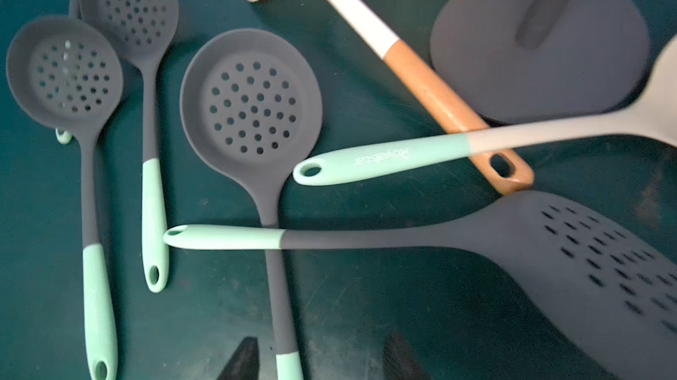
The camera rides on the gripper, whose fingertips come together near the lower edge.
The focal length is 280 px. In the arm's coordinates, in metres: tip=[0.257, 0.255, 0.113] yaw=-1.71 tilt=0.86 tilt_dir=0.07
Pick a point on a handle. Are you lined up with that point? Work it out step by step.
Handle: pixel (98, 312)
Spot straight below the gripper: (350, 333)
Offset right in the image ≈ -0.194 m
Offset up in the image ≈ 0.011 m
Image right, in the arm's axes = (cos(yaw), sin(yaw)) = (cos(-1.71), sin(-1.71)) = (-0.139, -0.990)
Image up, in the arm's axes = (-sin(yaw), cos(yaw)) = (0.990, -0.139)
Move = offset right × image right + offset up × image up = -0.194 × (-0.139, -0.990) + 0.011 × (0.990, -0.139) = (0.038, 0.191) m
Goal = tip + move = (0.257, 0.255) + (0.038, 0.191) = (0.295, 0.446) m
Distance to move = √(0.038² + 0.191²) = 0.195 m
Lined up (within 0.02 m)? 0.195 ≥ 0.02, so no
